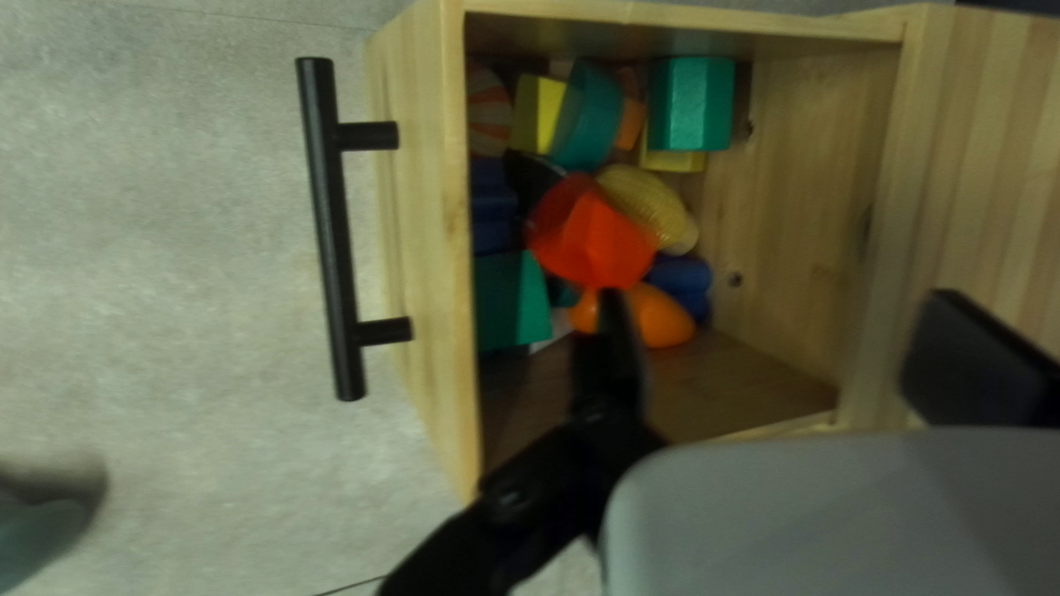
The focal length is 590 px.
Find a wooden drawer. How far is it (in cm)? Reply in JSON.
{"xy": [811, 201], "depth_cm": 26.6}
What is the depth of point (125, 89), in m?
0.24
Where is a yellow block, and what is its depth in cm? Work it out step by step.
Pixel: (539, 90)
Endpoints: (528, 151), (543, 77)
Apparent size = √((543 − 528)² + (151 − 77)²) = 76 px
True size ≈ 3.5 cm
Distance from the camera = focal length × true size / apparent size = 590 × 3.5 / 76 = 27.2 cm
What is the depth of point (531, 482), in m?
0.10
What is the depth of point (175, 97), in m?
0.25
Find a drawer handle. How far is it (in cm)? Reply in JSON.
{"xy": [333, 137], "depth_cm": 20.7}
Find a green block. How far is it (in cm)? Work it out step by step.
Pixel: (693, 81)
Endpoints: (648, 103), (732, 104)
Apparent size = √((732 − 648)² + (104 − 103)²) = 84 px
True size ≈ 3.8 cm
Distance from the camera = focal length × true size / apparent size = 590 × 3.8 / 84 = 26.7 cm
